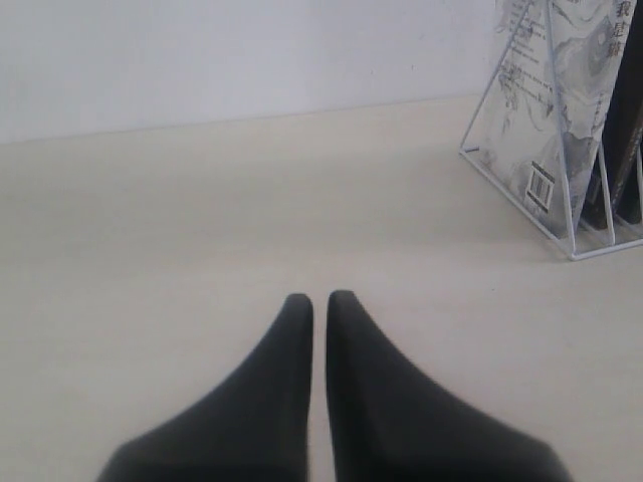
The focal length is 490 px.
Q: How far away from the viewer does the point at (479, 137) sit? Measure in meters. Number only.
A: 0.542
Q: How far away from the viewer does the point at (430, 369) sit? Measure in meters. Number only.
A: 0.323
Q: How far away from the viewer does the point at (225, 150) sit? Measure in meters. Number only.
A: 0.611
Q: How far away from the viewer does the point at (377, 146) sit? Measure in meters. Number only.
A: 0.580
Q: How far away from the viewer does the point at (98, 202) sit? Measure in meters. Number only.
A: 0.538
